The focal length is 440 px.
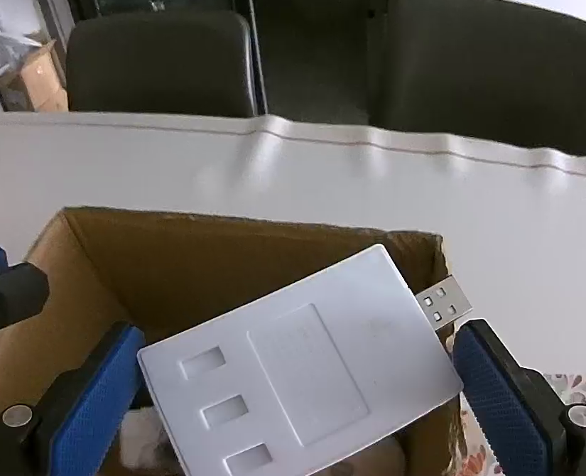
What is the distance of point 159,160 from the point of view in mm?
528

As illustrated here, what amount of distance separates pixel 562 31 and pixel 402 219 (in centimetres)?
43.2

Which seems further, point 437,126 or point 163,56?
point 437,126

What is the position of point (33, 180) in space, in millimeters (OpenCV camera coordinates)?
(-365, -75, 534)

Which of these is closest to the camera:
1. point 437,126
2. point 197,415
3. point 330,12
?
point 197,415

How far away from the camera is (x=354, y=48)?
213.6cm

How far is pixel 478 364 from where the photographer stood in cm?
9.6

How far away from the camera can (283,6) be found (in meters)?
2.598

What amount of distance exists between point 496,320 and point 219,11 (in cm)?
53.2

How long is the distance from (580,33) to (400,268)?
22.60 inches

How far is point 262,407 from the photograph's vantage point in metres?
0.104

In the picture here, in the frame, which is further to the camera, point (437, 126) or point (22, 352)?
point (437, 126)

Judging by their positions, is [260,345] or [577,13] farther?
[577,13]

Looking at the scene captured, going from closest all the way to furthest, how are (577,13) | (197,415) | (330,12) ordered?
(197,415)
(577,13)
(330,12)

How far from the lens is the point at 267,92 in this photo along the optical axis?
74.83 inches

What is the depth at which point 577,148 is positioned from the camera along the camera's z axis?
58.3cm

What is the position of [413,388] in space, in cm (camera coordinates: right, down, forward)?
(3.1, 3.9, 10.6)

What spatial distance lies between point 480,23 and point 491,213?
0.343 meters

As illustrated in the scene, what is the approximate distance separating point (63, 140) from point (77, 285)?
411 millimetres

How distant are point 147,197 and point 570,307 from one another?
1.513 feet

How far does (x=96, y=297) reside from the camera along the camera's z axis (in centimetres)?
30.2

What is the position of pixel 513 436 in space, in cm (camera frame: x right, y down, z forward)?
(4.6, 4.2, 7.6)

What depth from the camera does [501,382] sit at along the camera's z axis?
3.32 inches
